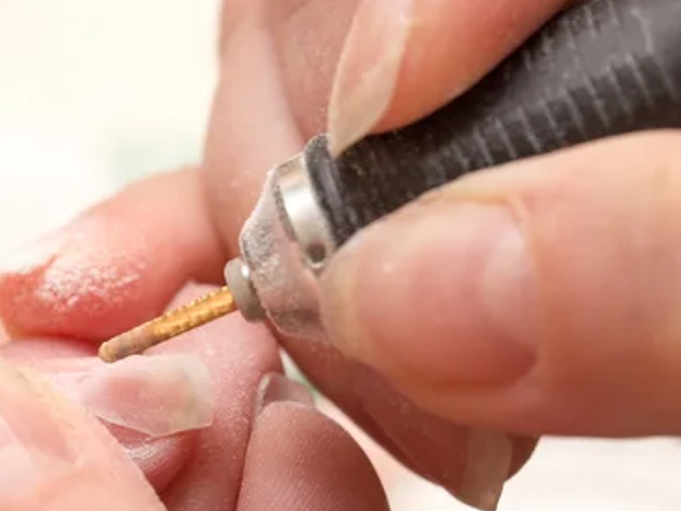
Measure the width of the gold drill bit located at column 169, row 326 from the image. 0.2 cm
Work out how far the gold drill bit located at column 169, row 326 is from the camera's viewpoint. 16.4 cm
